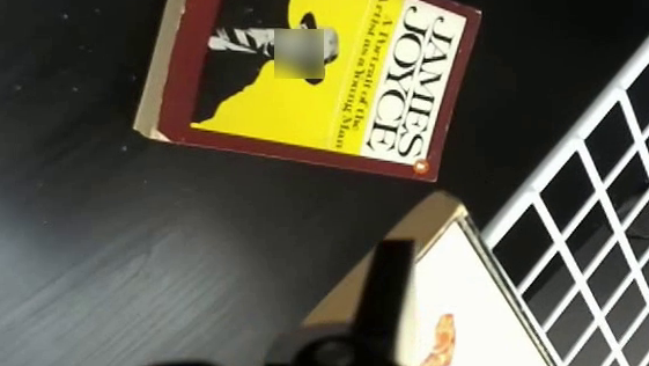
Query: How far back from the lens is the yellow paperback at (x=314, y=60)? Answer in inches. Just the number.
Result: 17.2
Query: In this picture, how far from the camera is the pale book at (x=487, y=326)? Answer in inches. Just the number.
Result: 10.6
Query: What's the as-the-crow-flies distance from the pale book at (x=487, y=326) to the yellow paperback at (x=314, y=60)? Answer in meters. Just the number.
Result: 0.207
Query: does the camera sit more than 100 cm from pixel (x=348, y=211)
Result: no
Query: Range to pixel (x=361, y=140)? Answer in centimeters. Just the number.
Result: 47.2
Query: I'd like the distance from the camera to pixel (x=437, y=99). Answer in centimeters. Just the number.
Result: 49.5
